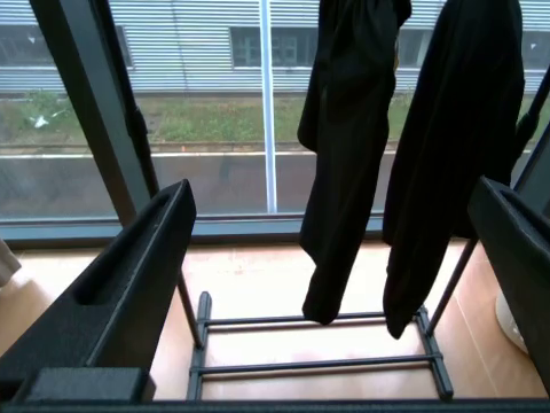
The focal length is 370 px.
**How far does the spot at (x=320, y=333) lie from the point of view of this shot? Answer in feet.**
The spot at (x=320, y=333) sits about 4.1 feet away.

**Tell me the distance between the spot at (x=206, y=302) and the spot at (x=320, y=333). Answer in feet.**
Approximately 1.3 feet.

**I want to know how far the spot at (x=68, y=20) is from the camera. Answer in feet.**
About 2.7 feet from the camera.

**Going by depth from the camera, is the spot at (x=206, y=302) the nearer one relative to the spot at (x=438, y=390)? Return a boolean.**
False

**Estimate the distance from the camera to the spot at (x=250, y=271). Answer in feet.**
The camera is 4.8 feet from the spot at (x=250, y=271).

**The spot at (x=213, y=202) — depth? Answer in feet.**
Somewhere near 4.8 feet.

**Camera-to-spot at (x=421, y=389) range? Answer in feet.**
Maybe 3.6 feet.

